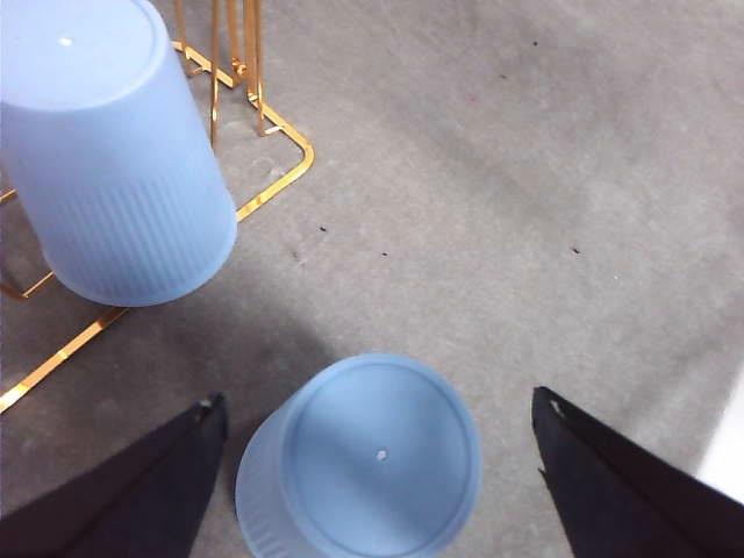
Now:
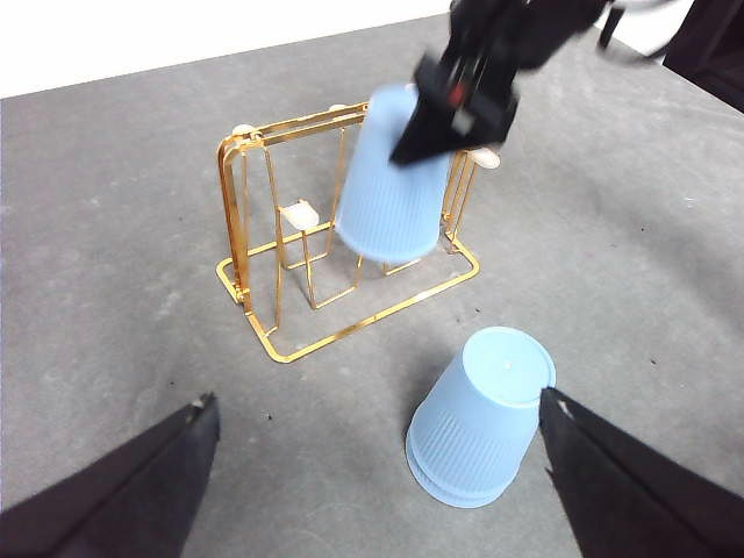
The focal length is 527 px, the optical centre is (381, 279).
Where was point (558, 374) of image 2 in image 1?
[456, 308]
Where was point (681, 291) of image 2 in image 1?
[596, 131]
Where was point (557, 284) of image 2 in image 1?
[434, 156]
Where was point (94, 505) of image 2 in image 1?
on the gripper
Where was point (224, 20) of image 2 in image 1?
out of view
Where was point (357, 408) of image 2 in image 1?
hidden
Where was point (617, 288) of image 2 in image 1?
[516, 146]
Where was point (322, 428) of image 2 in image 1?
hidden
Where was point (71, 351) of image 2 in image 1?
out of view
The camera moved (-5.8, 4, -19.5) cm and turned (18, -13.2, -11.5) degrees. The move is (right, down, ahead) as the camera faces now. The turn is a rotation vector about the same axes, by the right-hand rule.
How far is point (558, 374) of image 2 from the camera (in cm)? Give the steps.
Match in image 1: (456, 308)
Lens distortion: small
Corrected for the turn = (456, 308) rotated by (-18, 13.2, 11.5) degrees = (571, 521)
Shift in y = 521 - 374 = 147 px
Pixels from centre = 521 - 279 = 242 px
Depth = (focal length * move down - pixels from centre * move ahead) / shift = (527 * 4 - 242 * (-19.5)) / 147 = (2108 - (-4719)) / 147 = 6827 / 147 = 46.4 cm
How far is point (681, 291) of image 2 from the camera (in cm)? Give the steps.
Match in image 1: (596, 131)
Lens distortion: small
Corrected for the turn = (596, 131) rotated by (-18, 13.2, 11.5) degrees = (759, 355)
Shift in x = 759 - 681 = 78 px
Pixels from centre = 759 - 381 = 378 px
Depth = (focal length * move right - pixels from centre * move ahead) / shift = (527 * (-5.8) - 378 * (-19.5)) / 78 = (-3056.6 - (-7371)) / 78 = 4314.4 / 78 = 55.3 cm
